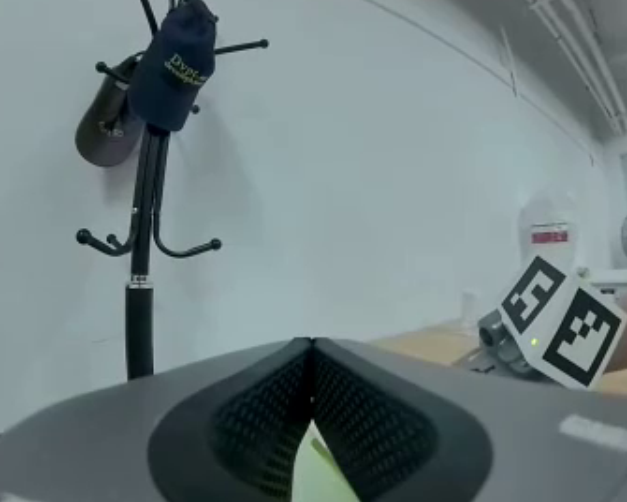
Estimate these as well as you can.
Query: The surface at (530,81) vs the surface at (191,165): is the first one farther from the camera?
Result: Yes
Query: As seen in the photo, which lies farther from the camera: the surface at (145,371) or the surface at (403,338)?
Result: The surface at (403,338) is further away.
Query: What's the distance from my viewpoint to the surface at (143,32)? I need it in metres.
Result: The surface at (143,32) sits about 0.545 metres away.
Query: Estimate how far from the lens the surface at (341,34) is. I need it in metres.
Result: The depth is 0.845 metres.
